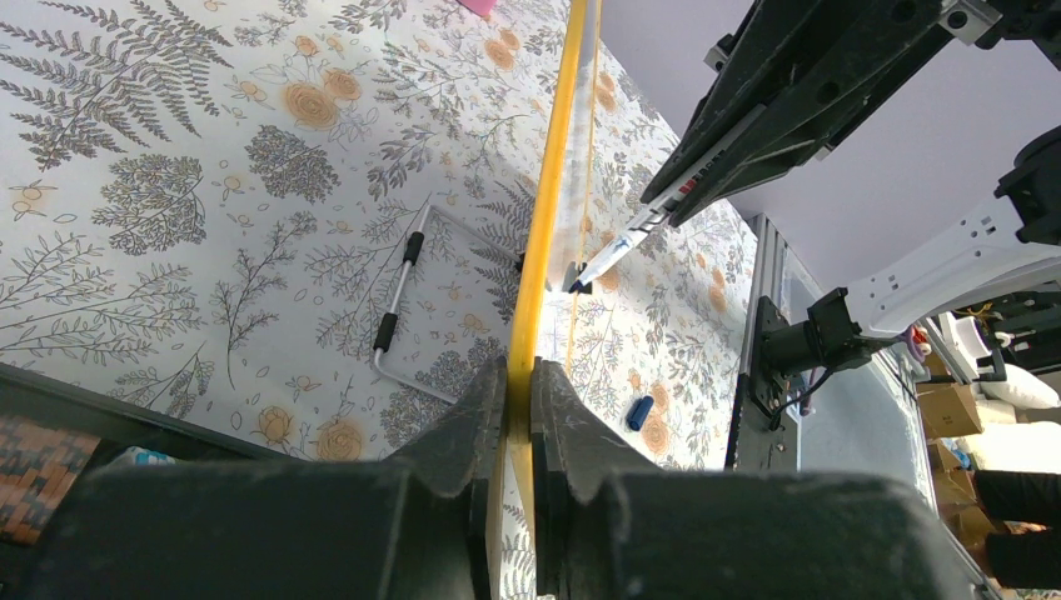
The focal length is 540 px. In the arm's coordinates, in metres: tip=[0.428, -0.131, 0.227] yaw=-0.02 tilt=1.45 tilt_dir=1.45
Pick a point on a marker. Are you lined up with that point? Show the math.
Marker: at (653, 215)
Spot straight below the gripper: (288, 496)
Gap right in the image: about 0.072 m
Gap up in the image: about 0.095 m
Image right, in the arm's axes = (cos(yaw), sin(yaw)) = (cos(-0.02), sin(-0.02)) = (1.000, -0.020)
Image up, in the arm's axes = (-sin(yaw), cos(yaw)) = (0.020, 1.000)
Move = gap right * image right + gap up * image up = 0.072 * (1.000, -0.020) + 0.095 * (0.020, 1.000) = (0.074, 0.094) m
Goal = tip + move = (0.428, -0.131) + (0.074, 0.094) = (0.502, -0.037) m
Distance to move = sqrt(0.074^2 + 0.094^2) = 0.120 m
Lined up (within 0.02 m)? 0.120 >= 0.02, so no
